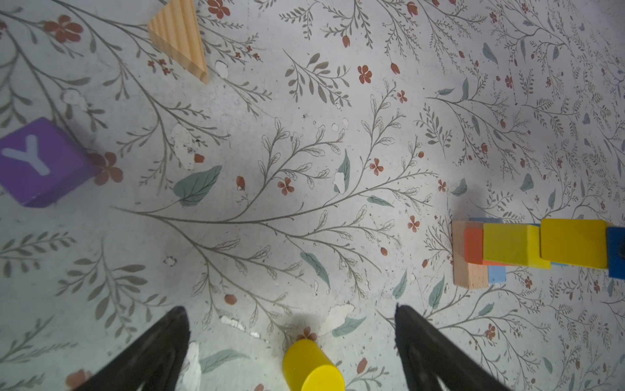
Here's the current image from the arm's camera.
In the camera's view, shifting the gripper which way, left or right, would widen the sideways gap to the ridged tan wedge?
Right
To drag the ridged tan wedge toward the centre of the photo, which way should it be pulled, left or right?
Right
